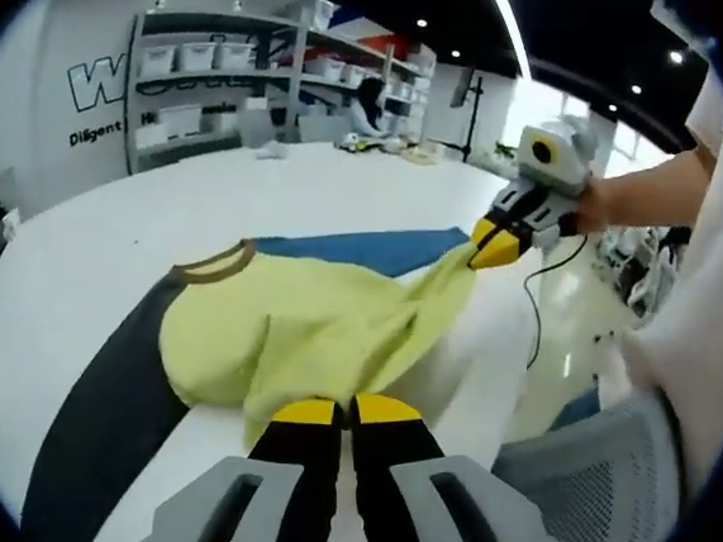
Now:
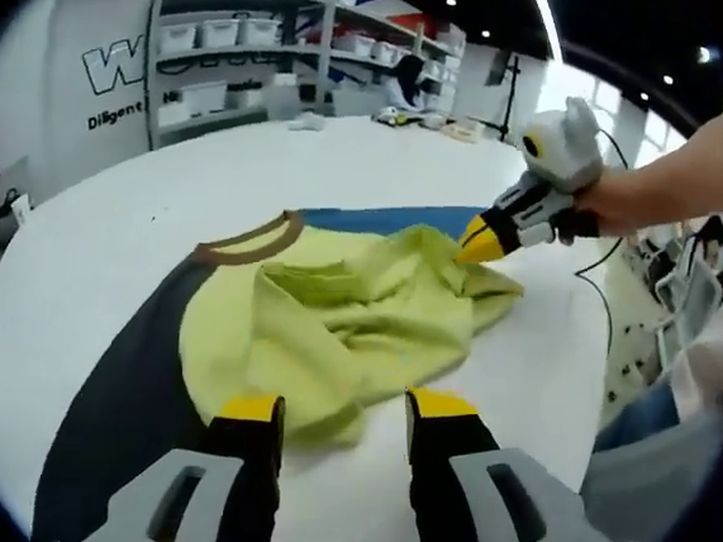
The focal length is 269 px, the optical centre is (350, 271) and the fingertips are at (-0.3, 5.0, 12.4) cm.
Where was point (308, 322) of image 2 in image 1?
[263, 335]
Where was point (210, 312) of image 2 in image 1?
[183, 324]
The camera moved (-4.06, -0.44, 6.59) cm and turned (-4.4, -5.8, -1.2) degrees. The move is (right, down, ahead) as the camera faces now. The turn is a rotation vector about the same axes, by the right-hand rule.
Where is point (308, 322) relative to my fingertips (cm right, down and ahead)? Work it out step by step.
Match in image 1: (263, 335)
Lens distortion: too large to triangulate
Depth by eye ≈ 16.6 cm
Right of the camera = (x − centre x) × depth ÷ focal length = (308 − 350) × 16.6 ÷ 269 = -2.6 cm
Down from the camera = (y − centre y) × depth ÷ focal length = (322 − 271) × 16.6 ÷ 269 = 3.1 cm
From the fingertips = (right, down, depth) − fingertips = (-2.6, 3.1, 16.6) − (-0.3, 5.0, 12.4) = (-2.3, -1.9, 4.2) cm
Between the fingers? no
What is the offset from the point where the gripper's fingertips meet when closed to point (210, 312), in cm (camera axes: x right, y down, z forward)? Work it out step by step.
Match in image 1: (183, 324)
Lens distortion: too large to triangulate
Depth by eye ≈ 20.5 cm
Right of the camera ≈ -11.8 cm
Down from the camera ≈ 3.5 cm
From the fingertips = (right, down, depth) − fingertips = (-11.8, 3.5, 20.5) − (-0.3, 5.0, 12.4) = (-11.5, -1.5, 8.1) cm
Between the fingers? no
